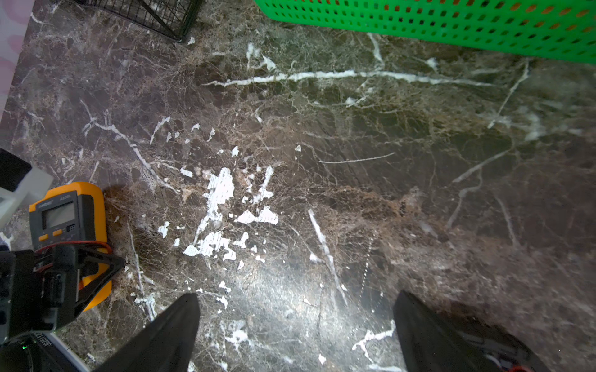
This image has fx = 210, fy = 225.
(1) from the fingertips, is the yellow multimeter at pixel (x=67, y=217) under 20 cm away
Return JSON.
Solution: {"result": false}
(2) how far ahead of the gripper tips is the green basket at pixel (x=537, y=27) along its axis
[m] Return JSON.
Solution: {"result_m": 0.098}
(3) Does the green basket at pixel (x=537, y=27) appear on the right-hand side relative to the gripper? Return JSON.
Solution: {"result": true}
